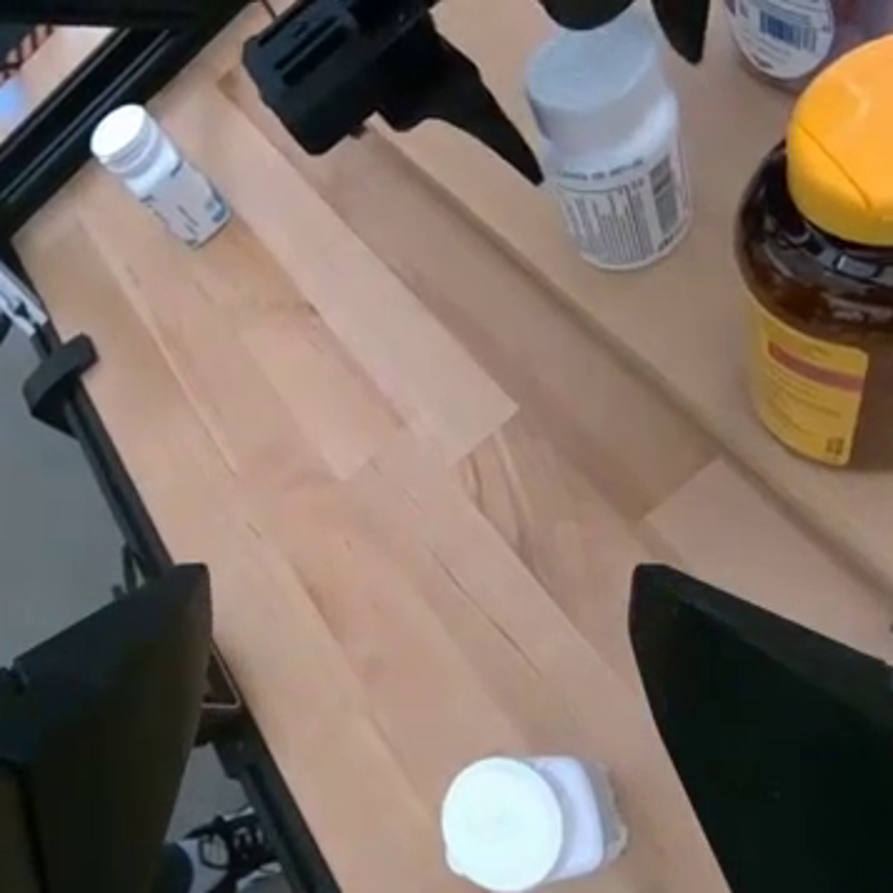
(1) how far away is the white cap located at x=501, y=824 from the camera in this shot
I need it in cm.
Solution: 24.9cm
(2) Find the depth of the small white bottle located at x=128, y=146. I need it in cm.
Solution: 46.3cm
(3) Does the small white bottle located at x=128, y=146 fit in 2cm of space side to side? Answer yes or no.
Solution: no
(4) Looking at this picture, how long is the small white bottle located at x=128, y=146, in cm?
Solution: 9.0cm
